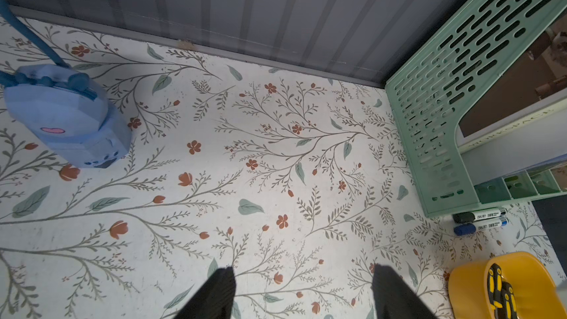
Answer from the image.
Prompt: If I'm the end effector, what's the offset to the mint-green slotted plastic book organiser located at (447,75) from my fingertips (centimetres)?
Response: right: 22.5 / up: 3.2 / forward: 28.9

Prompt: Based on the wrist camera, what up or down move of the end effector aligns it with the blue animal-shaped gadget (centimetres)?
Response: up: 4.9

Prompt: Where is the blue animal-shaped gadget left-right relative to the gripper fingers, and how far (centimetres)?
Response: left: 17.6

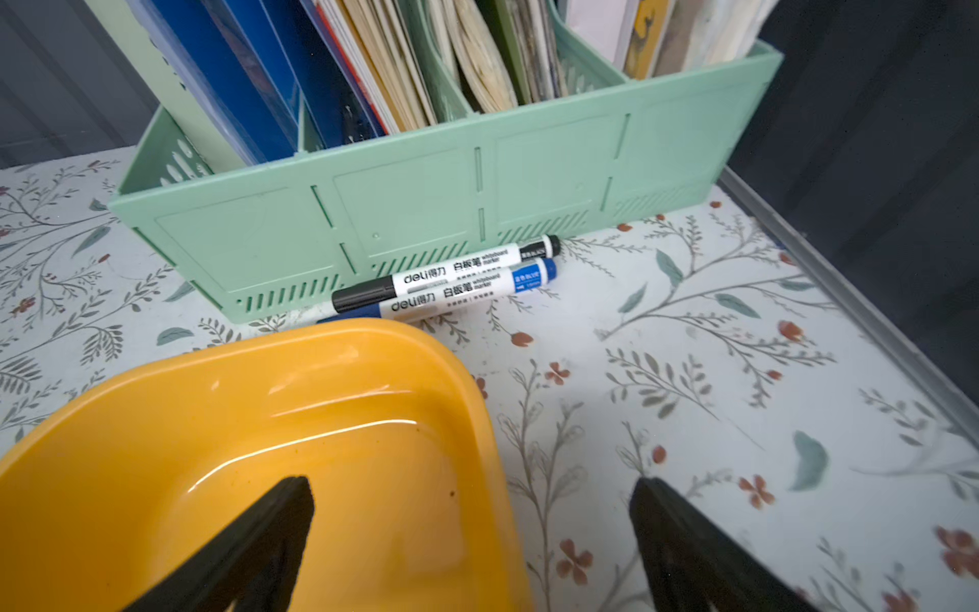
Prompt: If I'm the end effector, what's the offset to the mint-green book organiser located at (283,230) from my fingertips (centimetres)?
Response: left: 10.1 / up: 3.8 / forward: 11.2

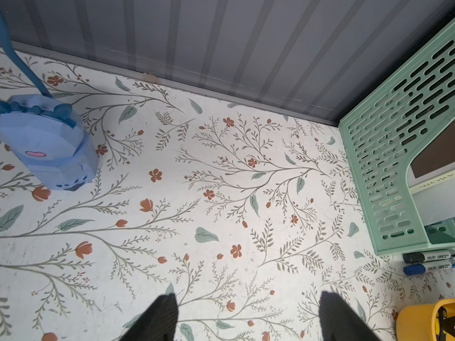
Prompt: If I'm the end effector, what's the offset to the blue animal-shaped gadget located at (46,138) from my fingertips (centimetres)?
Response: left: 16.0 / up: 3.3 / forward: 11.2

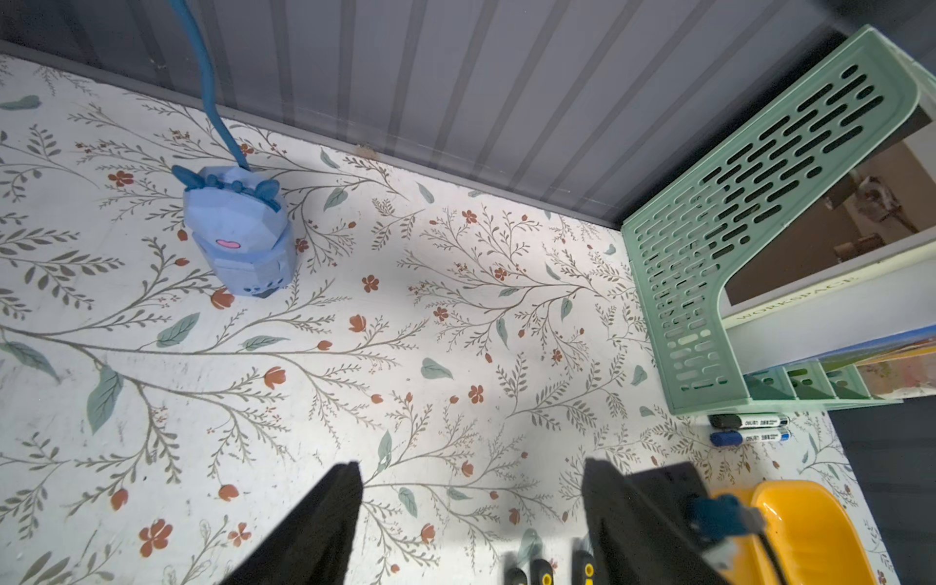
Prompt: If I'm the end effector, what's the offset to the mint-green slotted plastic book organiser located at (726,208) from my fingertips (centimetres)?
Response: right: 27.9 / up: 0.5 / forward: 28.9

